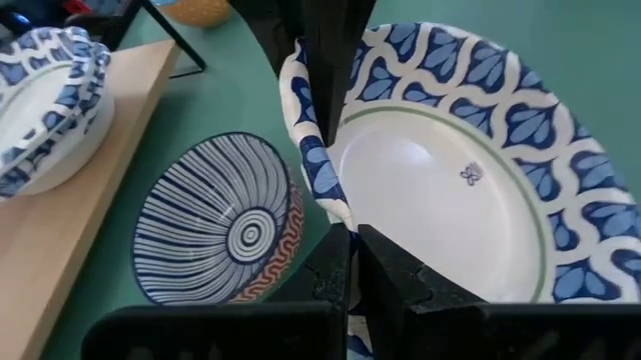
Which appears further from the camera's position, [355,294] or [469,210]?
[469,210]

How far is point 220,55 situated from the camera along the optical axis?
388mm

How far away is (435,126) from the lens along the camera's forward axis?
17.7 centimetres

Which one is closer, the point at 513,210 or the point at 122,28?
the point at 513,210

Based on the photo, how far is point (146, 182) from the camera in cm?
33.3

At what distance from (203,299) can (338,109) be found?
15.2 cm

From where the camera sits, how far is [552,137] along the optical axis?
0.16 metres

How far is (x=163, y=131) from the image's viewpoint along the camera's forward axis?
1.189 feet

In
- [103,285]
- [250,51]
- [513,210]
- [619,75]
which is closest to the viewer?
[513,210]

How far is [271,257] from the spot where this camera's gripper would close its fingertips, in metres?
0.08

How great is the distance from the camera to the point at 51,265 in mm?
258

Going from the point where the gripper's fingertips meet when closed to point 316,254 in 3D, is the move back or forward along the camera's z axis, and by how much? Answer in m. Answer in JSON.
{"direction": "back", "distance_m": 0.028}

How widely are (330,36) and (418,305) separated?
9.8 centimetres

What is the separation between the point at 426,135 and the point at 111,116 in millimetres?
291

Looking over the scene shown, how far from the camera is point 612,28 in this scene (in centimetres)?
22.1

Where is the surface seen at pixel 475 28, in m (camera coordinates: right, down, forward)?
(0.125, -0.127, 0.264)

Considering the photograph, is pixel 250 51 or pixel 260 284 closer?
pixel 260 284

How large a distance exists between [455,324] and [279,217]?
20.4 cm

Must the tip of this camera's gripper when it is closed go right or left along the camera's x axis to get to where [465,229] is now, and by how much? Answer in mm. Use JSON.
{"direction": "right", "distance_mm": 62}

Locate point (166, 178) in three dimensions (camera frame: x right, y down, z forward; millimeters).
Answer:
(-114, -3, 235)

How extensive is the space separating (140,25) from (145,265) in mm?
463

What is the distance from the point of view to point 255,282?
0.565 feet

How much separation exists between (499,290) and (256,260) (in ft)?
0.50

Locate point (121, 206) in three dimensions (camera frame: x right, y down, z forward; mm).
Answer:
(-207, 24, 330)

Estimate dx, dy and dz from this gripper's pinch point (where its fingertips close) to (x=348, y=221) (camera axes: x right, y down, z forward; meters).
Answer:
(-0.003, -0.007, -0.009)

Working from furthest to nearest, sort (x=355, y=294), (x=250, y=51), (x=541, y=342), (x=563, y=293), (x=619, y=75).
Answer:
1. (x=250, y=51)
2. (x=619, y=75)
3. (x=563, y=293)
4. (x=355, y=294)
5. (x=541, y=342)

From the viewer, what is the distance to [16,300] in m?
0.26
